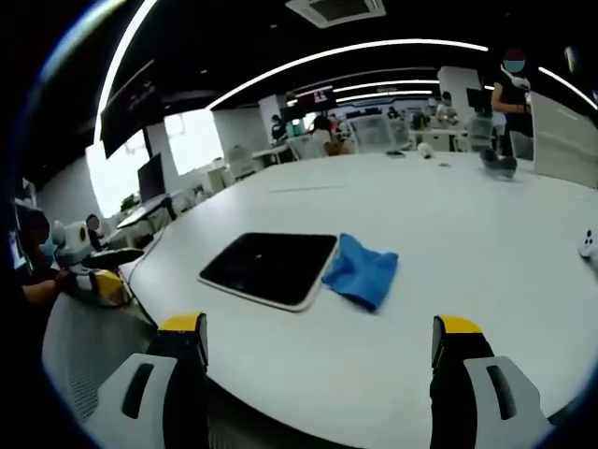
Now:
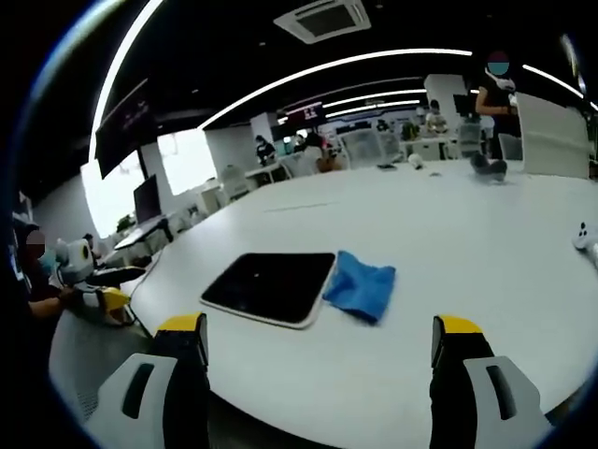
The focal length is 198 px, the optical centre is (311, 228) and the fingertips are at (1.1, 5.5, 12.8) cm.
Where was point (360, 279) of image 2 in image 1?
[361, 265]
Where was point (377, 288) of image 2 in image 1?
[378, 274]
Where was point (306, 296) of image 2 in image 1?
[306, 278]
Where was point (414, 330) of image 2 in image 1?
[413, 320]
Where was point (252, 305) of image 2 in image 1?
[251, 285]
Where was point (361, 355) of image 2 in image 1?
[357, 344]
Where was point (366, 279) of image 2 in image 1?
[368, 264]
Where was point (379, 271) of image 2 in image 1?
[382, 257]
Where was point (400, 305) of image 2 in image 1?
[400, 293]
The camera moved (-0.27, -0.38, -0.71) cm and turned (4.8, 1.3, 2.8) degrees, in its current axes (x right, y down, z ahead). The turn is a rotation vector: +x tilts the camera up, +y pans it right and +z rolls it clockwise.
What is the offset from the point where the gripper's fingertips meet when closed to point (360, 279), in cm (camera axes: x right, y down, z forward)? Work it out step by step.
Same point in image 1: (361, 265)
Lens distortion: small
Corrected for the turn = (361, 265) rotated by (-4.8, -1.3, -2.8) degrees = (359, 280)
Parallax in x = 359 - 360 = -1 px, too small to triangulate
Depth by eye: about 23.8 cm
Right of the camera: about 6.2 cm
Down from the camera: about 6.4 cm
Offset = (right, down, depth) - fingertips = (6.2, 6.4, 23.8) - (1.1, 5.5, 12.8) = (5.1, 0.9, 11.0) cm
Between the fingers? no
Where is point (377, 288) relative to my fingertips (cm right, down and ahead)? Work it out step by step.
Same point in image 1: (378, 274)
Lens distortion: small
Corrected for the turn = (378, 274) rotated by (-4.8, -1.3, -2.8) degrees = (377, 288)
Parallax in x = 377 - 377 = 0 px, too small to triangulate
Depth by eye: about 22.1 cm
Right of the camera: about 8.0 cm
Down from the camera: about 7.2 cm
Offset = (right, down, depth) - fingertips = (8.0, 7.2, 22.1) - (1.1, 5.5, 12.8) = (6.9, 1.7, 9.3) cm
Between the fingers? no
